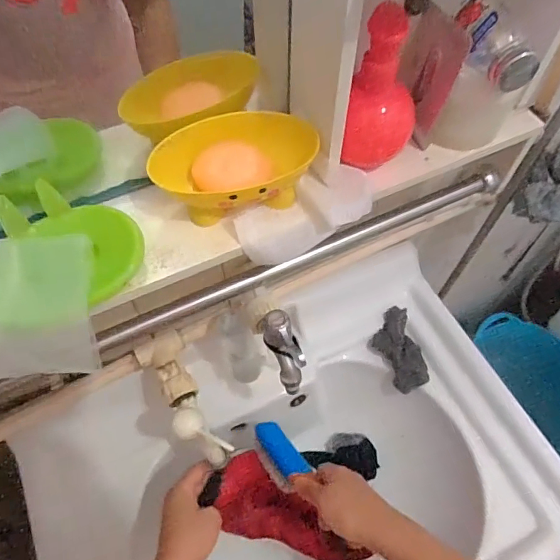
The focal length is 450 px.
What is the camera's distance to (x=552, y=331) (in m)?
1.169

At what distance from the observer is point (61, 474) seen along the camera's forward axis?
545mm

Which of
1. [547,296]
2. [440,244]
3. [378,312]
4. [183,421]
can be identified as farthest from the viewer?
[547,296]

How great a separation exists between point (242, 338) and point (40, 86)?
544 mm

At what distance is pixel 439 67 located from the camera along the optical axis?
0.350m

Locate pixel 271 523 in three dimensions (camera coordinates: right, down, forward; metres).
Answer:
(-0.010, 0.294, 0.539)

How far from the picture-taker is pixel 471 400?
0.618 m

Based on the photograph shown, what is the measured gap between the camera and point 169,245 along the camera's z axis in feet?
1.126

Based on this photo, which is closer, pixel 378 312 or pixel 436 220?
pixel 436 220

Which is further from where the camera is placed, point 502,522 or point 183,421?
point 502,522

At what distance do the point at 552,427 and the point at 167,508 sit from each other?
124.2cm

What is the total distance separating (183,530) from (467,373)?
423 mm

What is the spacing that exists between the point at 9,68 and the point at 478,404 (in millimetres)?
844

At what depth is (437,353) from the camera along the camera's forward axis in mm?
654

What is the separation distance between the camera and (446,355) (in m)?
0.649

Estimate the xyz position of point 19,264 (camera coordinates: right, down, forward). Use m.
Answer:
(-0.173, -0.010, 0.297)

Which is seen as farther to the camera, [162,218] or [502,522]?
[502,522]

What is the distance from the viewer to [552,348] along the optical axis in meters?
1.195

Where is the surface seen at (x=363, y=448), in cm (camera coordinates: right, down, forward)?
(12.3, 25.0, 66.4)

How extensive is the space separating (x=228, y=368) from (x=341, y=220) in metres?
0.330

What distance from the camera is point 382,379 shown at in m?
0.669

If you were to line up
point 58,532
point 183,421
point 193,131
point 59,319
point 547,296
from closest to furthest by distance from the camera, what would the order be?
1. point 59,319
2. point 193,131
3. point 183,421
4. point 58,532
5. point 547,296

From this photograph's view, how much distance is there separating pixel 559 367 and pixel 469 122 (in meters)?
1.075
